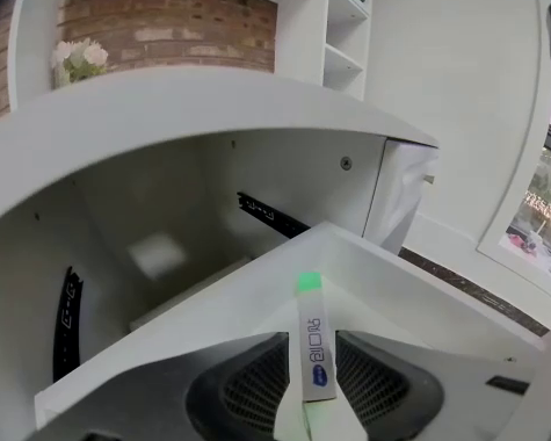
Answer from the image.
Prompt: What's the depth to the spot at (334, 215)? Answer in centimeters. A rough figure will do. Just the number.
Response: 23

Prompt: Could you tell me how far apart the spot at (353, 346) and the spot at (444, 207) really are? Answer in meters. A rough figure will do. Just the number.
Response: 1.07

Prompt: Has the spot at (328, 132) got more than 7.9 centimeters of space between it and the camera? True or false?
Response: True

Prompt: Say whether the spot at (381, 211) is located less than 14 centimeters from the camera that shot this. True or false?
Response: False

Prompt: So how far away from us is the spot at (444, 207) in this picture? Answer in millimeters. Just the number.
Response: 683

